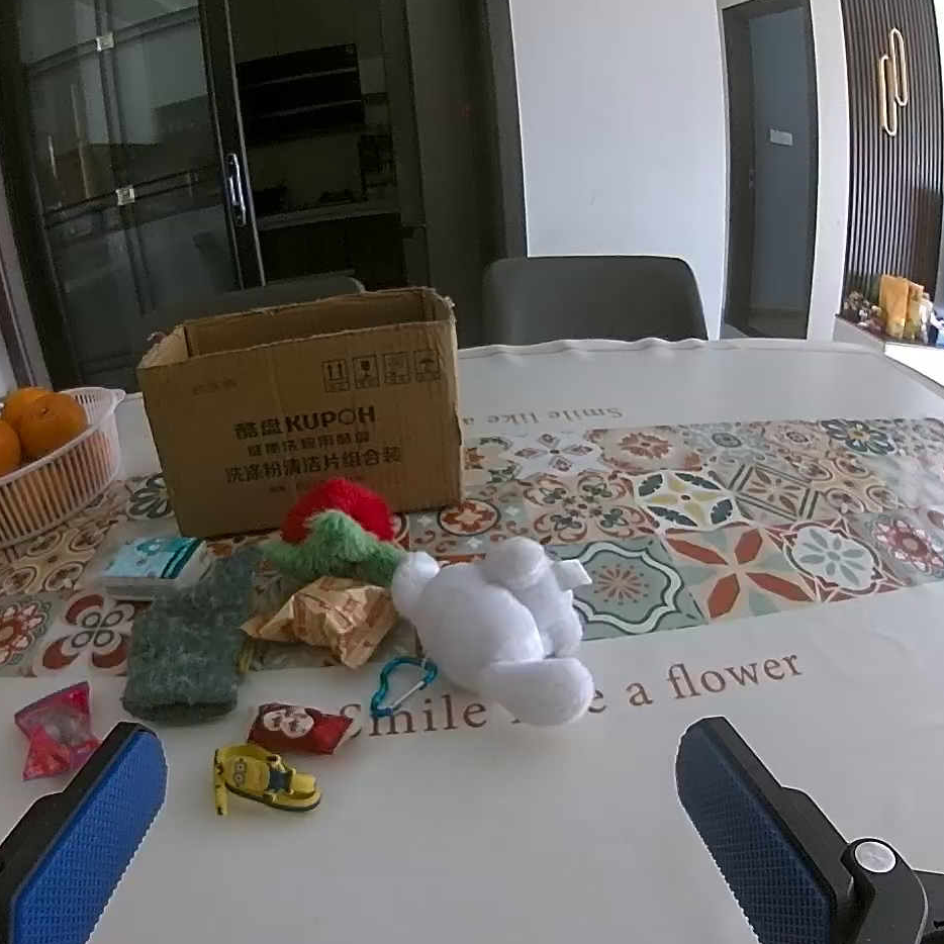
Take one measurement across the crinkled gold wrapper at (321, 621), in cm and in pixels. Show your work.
Physical size ≈ 4.5 cm
Opposite edges: (314, 649), (335, 578)
Size in pixels = √((335 - 314)² + (649 - 578)²) = 74 px
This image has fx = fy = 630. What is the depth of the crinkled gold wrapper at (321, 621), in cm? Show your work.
Depth = focal length · physical size / size in pixels = 630 · 4.5 / 74 = 38.3 cm
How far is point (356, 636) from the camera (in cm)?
36.2
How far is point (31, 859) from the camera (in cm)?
6.4
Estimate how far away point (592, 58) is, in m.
1.196
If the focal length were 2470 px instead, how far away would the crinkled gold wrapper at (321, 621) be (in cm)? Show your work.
Depth = focal length · physical size / size in pixels = 2470 · 4.5 / 74 = 150.2 cm
